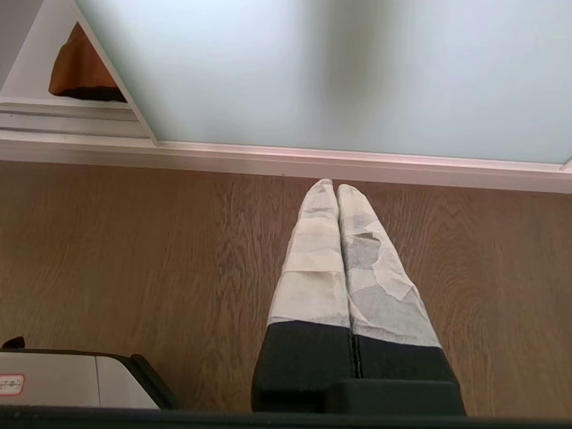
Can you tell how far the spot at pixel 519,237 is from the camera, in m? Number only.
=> 0.780
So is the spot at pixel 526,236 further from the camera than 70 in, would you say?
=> no
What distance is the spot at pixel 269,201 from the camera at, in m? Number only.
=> 0.816
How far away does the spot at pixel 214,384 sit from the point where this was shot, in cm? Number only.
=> 68.1
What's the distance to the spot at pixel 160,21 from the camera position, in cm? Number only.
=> 51.9
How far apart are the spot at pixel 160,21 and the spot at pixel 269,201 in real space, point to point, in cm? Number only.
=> 39.9
